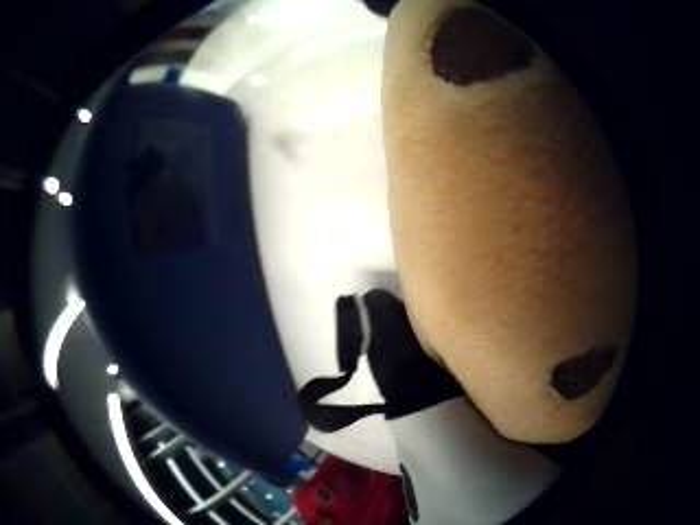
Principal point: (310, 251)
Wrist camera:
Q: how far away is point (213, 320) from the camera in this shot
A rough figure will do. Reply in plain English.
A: From the lens, point (213, 320) is about 7 centimeters away.
